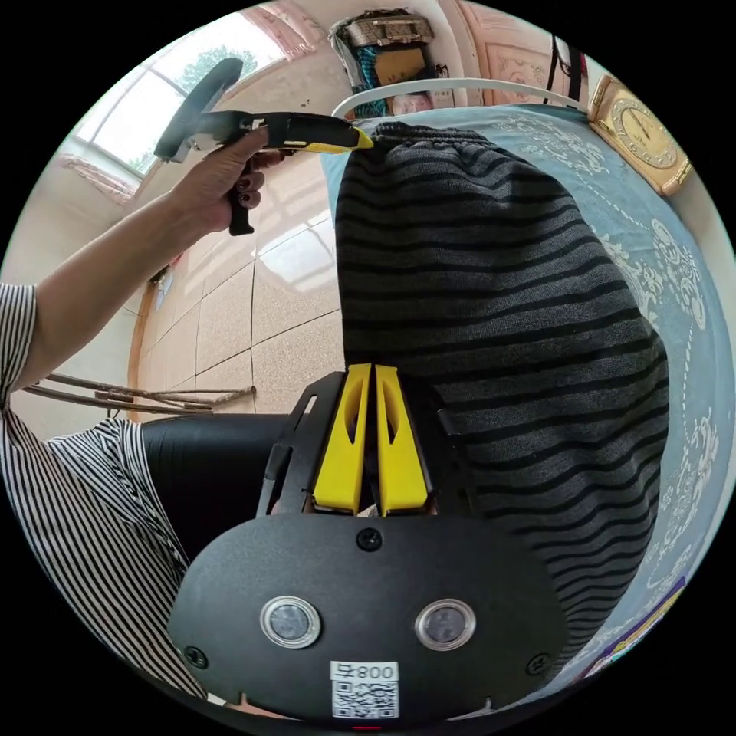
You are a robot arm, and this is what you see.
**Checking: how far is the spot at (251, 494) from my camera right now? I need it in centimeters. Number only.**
22.9

